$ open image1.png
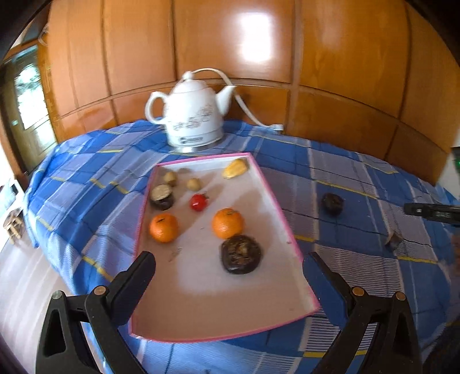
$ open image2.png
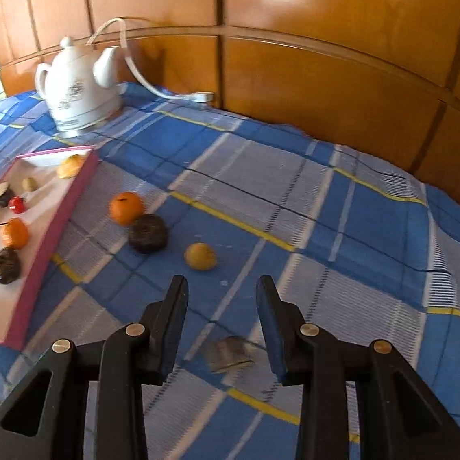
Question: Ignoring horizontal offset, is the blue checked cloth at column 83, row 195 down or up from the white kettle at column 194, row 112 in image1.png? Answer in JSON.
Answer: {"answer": "down"}

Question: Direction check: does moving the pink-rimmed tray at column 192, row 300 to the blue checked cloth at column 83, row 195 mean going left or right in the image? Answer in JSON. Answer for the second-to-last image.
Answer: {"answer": "left"}

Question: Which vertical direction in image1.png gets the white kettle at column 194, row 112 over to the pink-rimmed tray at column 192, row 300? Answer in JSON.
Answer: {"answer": "down"}

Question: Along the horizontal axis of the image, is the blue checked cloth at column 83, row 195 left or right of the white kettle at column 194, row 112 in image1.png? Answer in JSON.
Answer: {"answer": "left"}

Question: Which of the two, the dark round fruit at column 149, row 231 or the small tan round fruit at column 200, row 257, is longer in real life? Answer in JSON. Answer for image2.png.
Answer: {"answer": "dark round fruit"}

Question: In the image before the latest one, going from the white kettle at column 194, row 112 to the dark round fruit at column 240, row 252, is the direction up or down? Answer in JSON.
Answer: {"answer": "down"}

